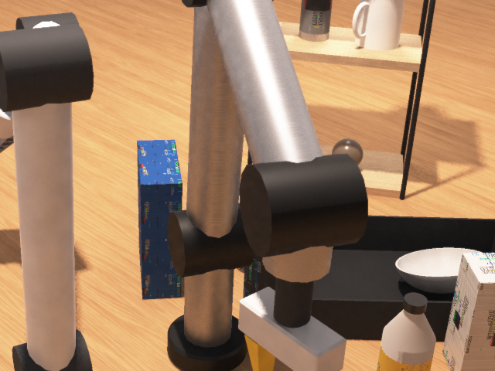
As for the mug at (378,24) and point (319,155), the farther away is the mug at (378,24).
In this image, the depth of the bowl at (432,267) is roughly 1.45 metres.
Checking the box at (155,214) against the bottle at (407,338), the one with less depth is the bottle.
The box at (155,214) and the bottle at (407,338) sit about 0.44 metres from each other.
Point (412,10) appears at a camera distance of 2.93 metres.
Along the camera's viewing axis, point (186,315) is 1.20 metres out.
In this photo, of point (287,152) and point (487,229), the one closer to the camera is point (287,152).
